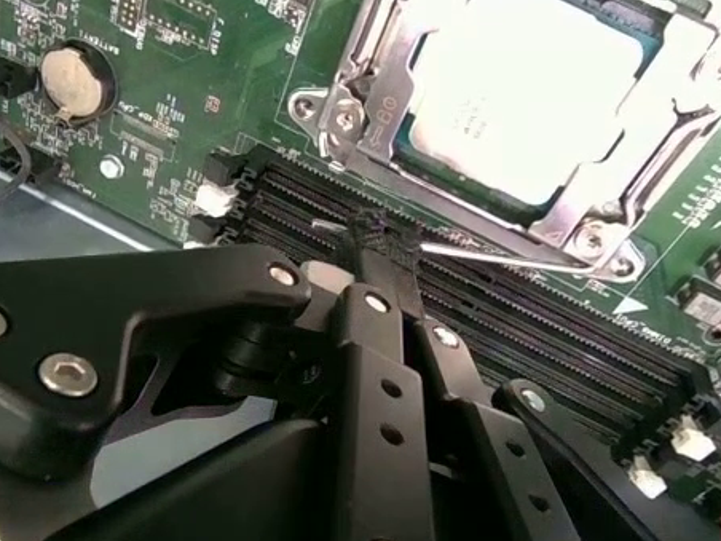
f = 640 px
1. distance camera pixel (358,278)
137 millimetres
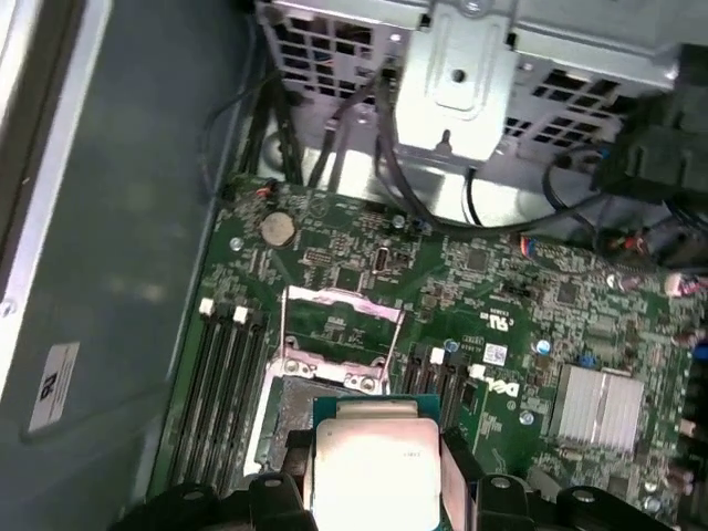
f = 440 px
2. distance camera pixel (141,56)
156 millimetres
